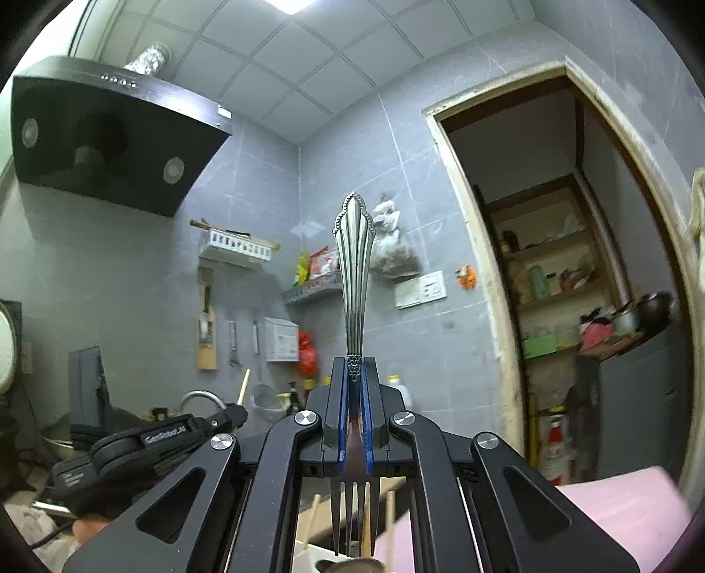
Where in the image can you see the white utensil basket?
[309, 556]

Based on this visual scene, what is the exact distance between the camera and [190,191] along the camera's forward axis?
0.858 metres

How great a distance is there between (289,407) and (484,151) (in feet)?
6.359

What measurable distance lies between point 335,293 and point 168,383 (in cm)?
69.3

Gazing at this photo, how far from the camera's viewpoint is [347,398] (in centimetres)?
9.9

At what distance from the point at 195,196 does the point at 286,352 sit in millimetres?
694

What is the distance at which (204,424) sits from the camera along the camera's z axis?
0.157 m

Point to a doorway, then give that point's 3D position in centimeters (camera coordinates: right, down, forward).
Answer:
(573, 309), at (160.2, 10.7, 145.0)

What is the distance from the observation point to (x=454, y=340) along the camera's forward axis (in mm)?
752

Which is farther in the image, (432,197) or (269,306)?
(269,306)

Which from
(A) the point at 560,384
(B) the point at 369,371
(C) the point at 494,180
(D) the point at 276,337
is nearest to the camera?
(B) the point at 369,371

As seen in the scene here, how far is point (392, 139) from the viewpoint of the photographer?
39.48 inches

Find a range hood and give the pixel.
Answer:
[110,141]

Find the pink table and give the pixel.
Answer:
[617, 507]

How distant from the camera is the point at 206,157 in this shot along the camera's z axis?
0.577m

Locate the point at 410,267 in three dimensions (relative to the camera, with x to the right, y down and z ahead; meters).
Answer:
(0.192, -0.085, 0.842)

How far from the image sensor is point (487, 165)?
168.4cm

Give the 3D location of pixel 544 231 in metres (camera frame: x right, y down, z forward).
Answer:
(1.507, -0.488, 1.658)

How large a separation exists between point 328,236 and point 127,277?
81.7 cm

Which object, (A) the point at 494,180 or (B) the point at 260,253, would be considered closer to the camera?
(B) the point at 260,253

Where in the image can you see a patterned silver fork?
(355, 273)

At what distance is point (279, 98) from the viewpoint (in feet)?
3.594
